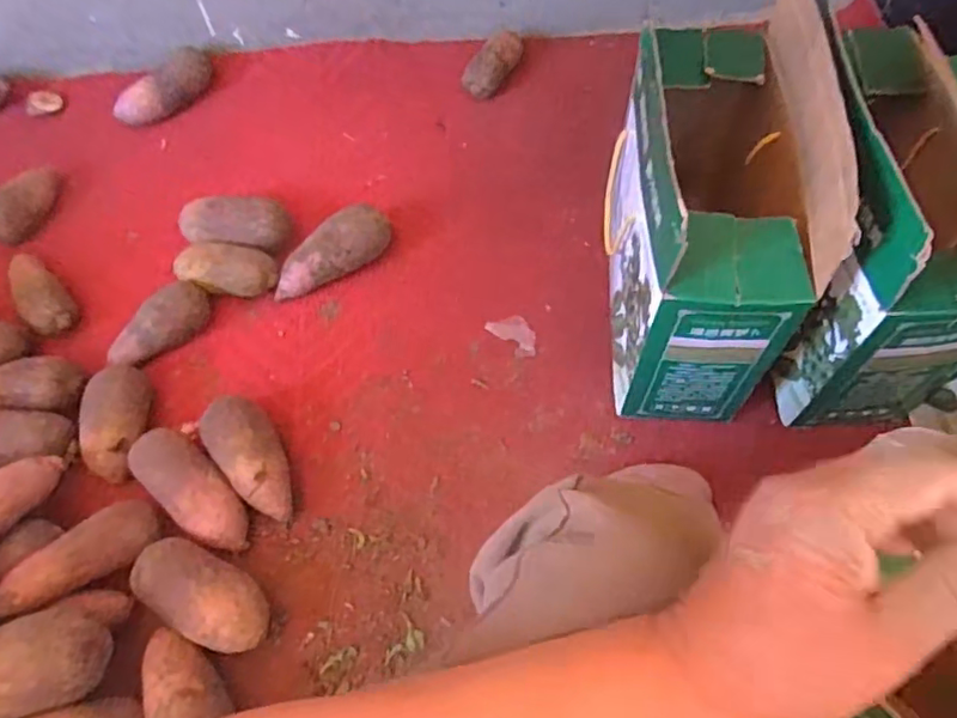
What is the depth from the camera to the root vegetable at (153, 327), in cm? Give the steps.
Edges: (110, 363), (203, 288)
Real size across the view ≈ 15.7 cm
Size in the image = √((203 − 110)² + (363 − 288)²) = 119 px
Focal length ≈ 680 px
Depth = focal length × real size ÷ size in the image = 680 × 15.7 ÷ 119 = 89.7 cm
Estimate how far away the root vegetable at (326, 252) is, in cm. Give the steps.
Edges: (274, 294), (392, 234)
Real size across the view ≈ 18.2 cm
Size in the image = √((392 − 274)² + (294 − 234)²) = 132 px
Depth = focal length × real size ÷ size in the image = 680 × 18.2 ÷ 132 = 93.8 cm
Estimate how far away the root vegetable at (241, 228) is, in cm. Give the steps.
Edges: (178, 214), (292, 228)
Real size across the view ≈ 16.0 cm
Size in the image = √((292 − 178)² + (228 − 214)²) = 115 px
Depth = focal length × real size ÷ size in the image = 680 × 16.0 ÷ 115 = 94.6 cm
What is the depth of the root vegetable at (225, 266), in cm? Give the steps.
Edges: (174, 260), (278, 278)
Real size across the view ≈ 14.3 cm
Size in the image = √((278 − 174)² + (278 − 260)²) = 106 px
Depth = focal length × real size ÷ size in the image = 680 × 14.3 ÷ 106 = 91.7 cm
